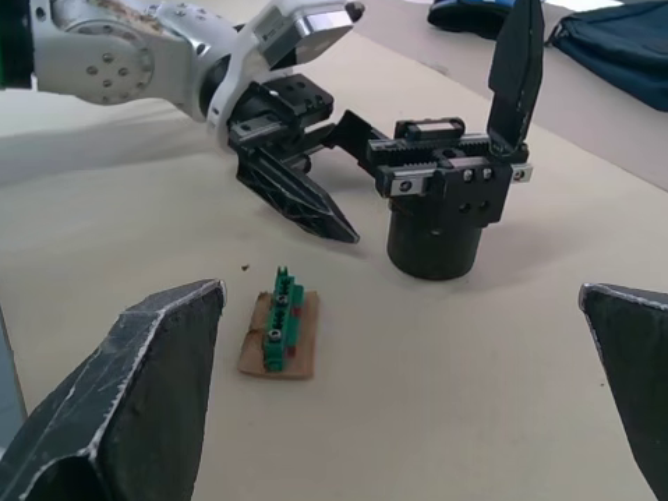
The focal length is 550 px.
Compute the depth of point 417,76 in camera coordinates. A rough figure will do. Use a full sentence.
Point 417,76 is at a depth of 53 centimetres.
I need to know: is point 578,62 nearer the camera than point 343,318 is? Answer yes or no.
no
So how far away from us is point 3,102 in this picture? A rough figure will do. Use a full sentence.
The estimated depth of point 3,102 from the camera is 42 centimetres.
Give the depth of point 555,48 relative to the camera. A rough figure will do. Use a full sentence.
Point 555,48 lies at roughly 65 centimetres from the camera.
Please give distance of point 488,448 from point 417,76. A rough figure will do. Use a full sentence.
The Euclidean distance from point 488,448 to point 417,76 measures 41 centimetres.
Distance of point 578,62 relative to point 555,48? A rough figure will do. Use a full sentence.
The estimated distance from point 578,62 to point 555,48 is 6 centimetres.
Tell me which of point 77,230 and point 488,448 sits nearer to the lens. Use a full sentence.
Of point 77,230 and point 488,448, the camera is closer to point 488,448.
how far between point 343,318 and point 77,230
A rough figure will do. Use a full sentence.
Going straight from point 343,318 to point 77,230 covers 15 centimetres.
